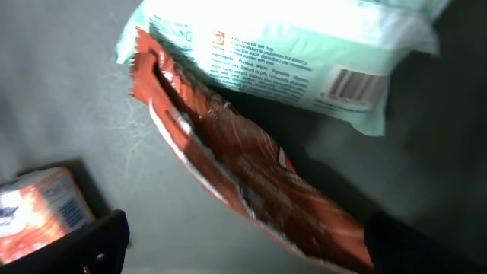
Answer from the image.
Assuming x increases rightward, does the printed barcode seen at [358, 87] have a larger x-coordinate than the image's centre pixel?
yes
In 'from the camera, the teal packet seen at [308, 54] is on the ___ of the red foil packet seen at [229, 153]', which option is incorrect, left or right?
left
If the arm was aimed at the red foil packet seen at [229, 153] but stopped at the printed barcode, on which side of its target did it miss, left or right?
right
